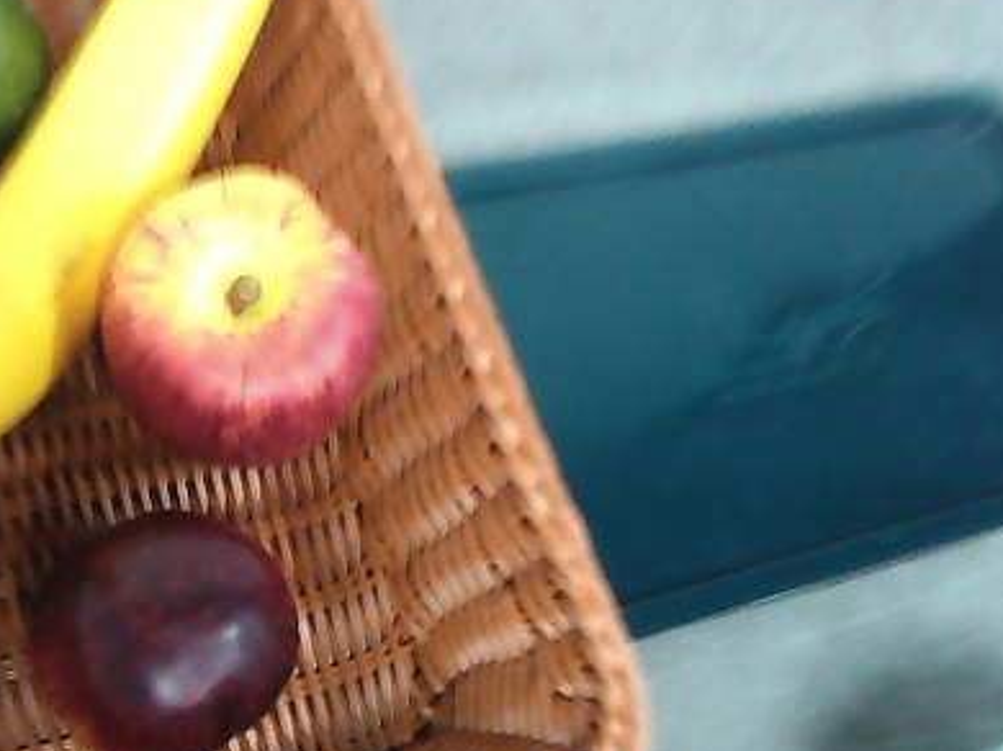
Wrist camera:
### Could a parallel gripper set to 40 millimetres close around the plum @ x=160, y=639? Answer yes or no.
no

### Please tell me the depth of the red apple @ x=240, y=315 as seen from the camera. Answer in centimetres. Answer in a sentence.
Along the camera's viewing axis, the red apple @ x=240, y=315 is 27.2 centimetres out.

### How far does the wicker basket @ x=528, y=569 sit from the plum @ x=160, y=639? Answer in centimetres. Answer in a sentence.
In the real scene, the plum @ x=160, y=639 and the wicker basket @ x=528, y=569 are separated by 9.5 centimetres, point to point.

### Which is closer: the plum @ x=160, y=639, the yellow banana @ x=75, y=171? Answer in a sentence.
Between the yellow banana @ x=75, y=171 and the plum @ x=160, y=639, the nearer to the camera turns out to be the plum.

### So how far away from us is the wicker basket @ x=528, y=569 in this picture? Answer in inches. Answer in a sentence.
The depth of the wicker basket @ x=528, y=569 is 11.3 inches.

